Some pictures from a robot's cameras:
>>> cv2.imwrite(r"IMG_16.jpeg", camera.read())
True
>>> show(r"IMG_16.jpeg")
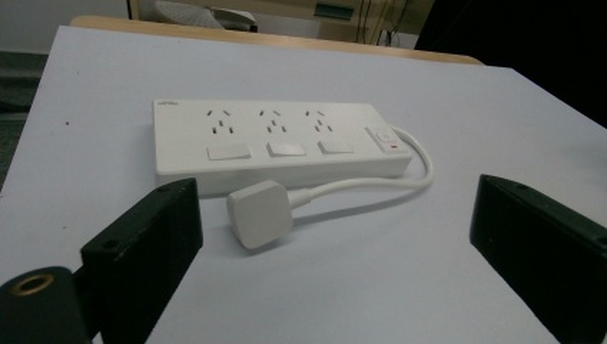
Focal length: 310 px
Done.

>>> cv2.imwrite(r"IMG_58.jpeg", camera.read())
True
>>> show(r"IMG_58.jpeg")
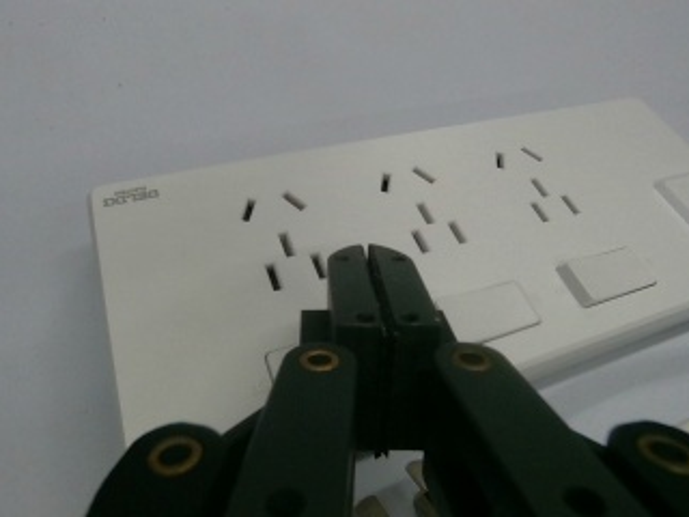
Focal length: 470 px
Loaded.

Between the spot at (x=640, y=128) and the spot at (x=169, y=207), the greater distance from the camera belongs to the spot at (x=640, y=128).
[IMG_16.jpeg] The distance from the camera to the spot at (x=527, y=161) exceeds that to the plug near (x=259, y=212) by 19.5 centimetres.
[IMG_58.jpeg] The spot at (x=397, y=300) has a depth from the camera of 8.5 centimetres.
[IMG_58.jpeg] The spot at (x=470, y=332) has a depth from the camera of 12.2 centimetres.
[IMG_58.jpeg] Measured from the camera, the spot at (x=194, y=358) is 10.8 centimetres away.
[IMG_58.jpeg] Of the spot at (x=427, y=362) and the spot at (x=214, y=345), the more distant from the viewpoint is the spot at (x=214, y=345).
